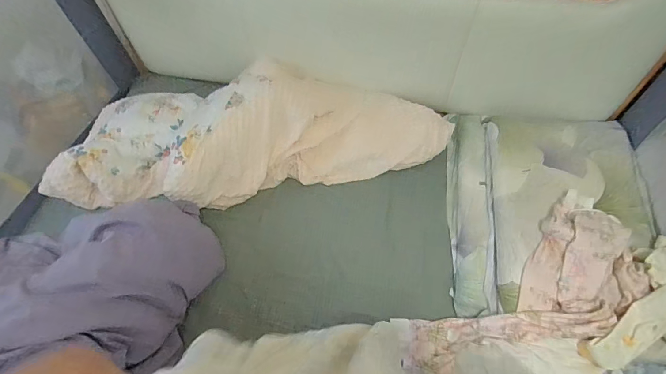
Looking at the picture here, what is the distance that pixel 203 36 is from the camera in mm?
1364

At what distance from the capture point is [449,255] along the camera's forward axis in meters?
0.984

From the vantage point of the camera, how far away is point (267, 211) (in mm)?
1057

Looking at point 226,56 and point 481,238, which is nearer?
point 481,238

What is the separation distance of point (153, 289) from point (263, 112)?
0.567 m

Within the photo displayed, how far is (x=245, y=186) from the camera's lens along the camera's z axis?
1055 millimetres

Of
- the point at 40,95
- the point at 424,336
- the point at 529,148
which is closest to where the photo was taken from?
the point at 424,336

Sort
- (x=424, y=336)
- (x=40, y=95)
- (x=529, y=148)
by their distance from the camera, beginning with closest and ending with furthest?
(x=424, y=336)
(x=529, y=148)
(x=40, y=95)

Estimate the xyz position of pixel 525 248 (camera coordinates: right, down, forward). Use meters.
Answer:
(0.486, 0.157, 0.869)

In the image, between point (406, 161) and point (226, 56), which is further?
point (226, 56)

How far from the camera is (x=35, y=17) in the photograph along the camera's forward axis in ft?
3.563

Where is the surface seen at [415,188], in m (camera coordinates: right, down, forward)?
(0.269, 0.004, 1.117)

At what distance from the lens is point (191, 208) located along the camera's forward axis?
105.1cm

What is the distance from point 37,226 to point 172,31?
845 mm

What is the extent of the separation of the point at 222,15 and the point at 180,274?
969 mm

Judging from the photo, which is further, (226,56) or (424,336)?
(226,56)

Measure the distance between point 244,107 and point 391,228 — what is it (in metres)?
0.574

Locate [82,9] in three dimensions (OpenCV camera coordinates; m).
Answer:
(-0.869, -0.616, 1.195)

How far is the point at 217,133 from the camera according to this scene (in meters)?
0.994

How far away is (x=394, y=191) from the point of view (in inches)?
44.05

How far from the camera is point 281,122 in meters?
1.071

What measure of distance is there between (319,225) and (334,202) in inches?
3.61

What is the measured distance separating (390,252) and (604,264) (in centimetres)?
50.5
